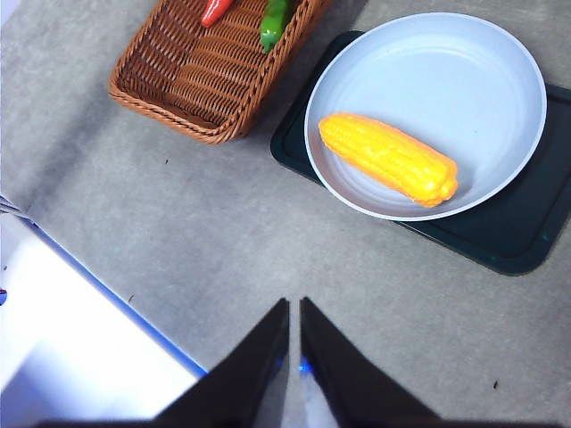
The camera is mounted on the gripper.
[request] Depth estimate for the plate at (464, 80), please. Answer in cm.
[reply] 36.4 centimeters, roughly.
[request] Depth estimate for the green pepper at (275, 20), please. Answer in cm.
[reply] 41.8 centimeters, roughly.
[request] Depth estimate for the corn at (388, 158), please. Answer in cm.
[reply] 32.0 centimeters, roughly.
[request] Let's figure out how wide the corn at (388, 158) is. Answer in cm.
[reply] I'd put it at 4.5 centimeters.
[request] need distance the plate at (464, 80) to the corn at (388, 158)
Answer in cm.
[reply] Straight line: 11.7 centimeters.
